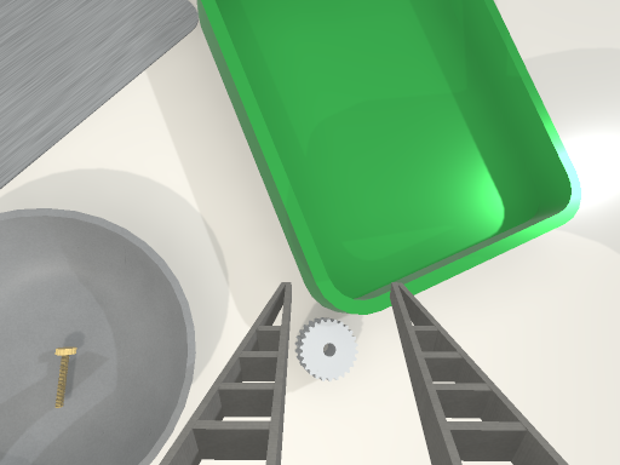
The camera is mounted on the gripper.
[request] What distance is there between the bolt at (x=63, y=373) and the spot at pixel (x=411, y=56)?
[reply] approx. 23.8 cm
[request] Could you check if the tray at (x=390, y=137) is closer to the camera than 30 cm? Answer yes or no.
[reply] yes
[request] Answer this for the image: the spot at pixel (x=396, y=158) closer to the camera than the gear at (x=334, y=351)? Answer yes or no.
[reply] no
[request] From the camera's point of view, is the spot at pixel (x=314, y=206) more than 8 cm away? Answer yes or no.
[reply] yes
